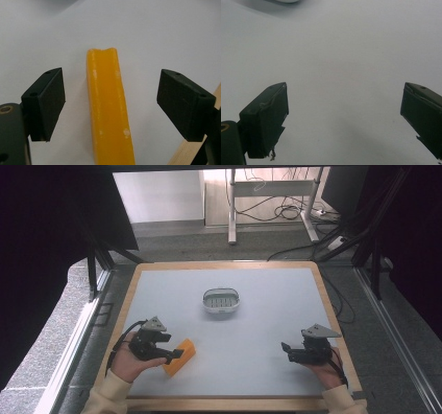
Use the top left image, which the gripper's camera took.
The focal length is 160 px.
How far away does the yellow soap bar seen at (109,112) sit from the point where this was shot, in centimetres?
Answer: Maybe 12.8 cm.
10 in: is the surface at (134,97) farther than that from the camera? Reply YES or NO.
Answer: NO.
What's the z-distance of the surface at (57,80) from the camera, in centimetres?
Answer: Maybe 9.6 cm.
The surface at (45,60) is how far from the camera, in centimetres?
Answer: Looks like 20.4 cm.
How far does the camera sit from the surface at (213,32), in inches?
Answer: It's about 10.7 in away.
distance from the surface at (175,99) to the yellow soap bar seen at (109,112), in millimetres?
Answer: My estimate is 55 mm.
